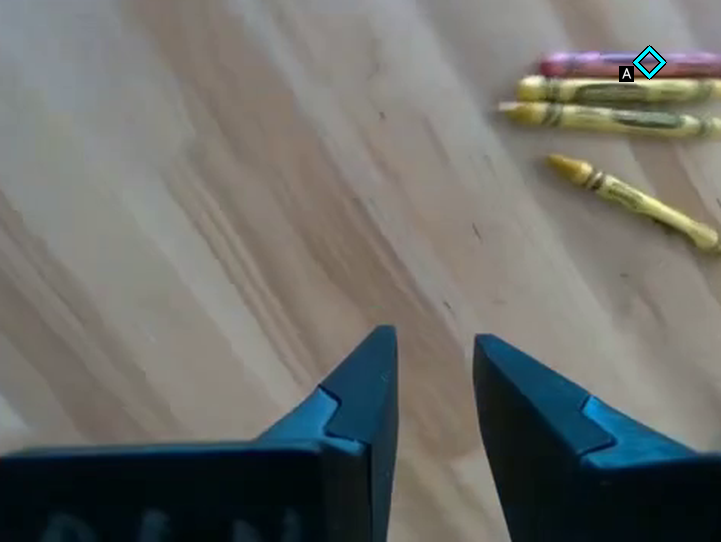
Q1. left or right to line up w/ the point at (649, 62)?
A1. right

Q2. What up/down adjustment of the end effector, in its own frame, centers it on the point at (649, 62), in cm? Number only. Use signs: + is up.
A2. +6.3

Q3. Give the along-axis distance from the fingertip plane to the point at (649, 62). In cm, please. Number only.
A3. 11.8

